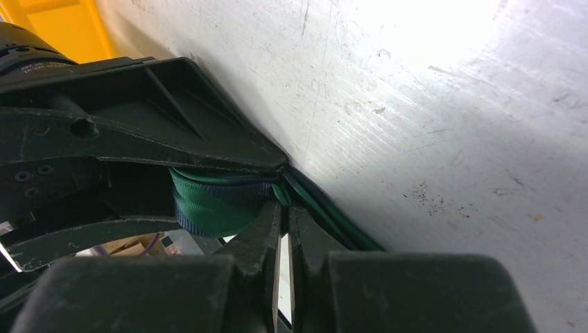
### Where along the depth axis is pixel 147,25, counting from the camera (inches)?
It's roughly 7.6 inches from the lens.

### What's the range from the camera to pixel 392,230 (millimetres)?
It's 109 millimetres away.

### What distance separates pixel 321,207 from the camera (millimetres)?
Roughly 132 millimetres.

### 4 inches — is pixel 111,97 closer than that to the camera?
no

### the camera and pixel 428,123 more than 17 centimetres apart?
no

